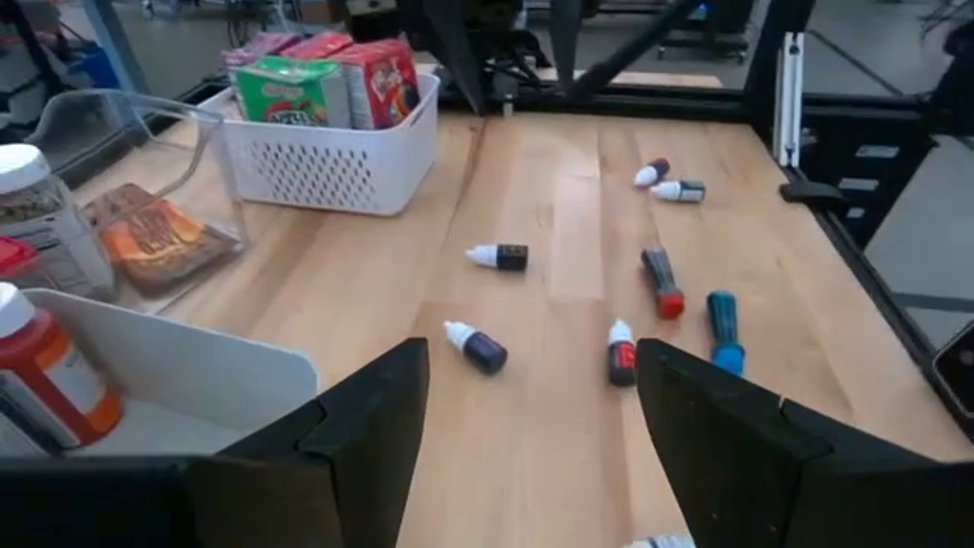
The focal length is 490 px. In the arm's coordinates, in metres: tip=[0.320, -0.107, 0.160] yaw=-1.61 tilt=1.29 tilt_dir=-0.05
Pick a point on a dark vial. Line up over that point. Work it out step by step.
Dark vial: pixel (475, 349)
Spot straight below the gripper: below the picture
Gap right in the picture ≈ -0.014 m
Gap up in the picture ≈ 0.148 m
Picture right, in the arm's axes = (cos(yaw), sin(yaw)) = (cos(-1.61), sin(-1.61)) = (-0.039, -0.999)
Picture up, in the arm's axes = (-sin(yaw), cos(yaw)) = (0.999, -0.039)
Move = gap right * picture right + gap up * picture up = -0.014 * (-0.039, -0.999) + 0.148 * (0.999, -0.039) = (0.148, 0.008) m
Goal = tip + move = (0.320, -0.107) + (0.148, 0.008) = (0.468, -0.099) m
Distance to move = sqrt(0.148^2 + 0.008^2) = 0.148 m
Already lined up (within 0.02 m)? 0.148 >= 0.02, so no
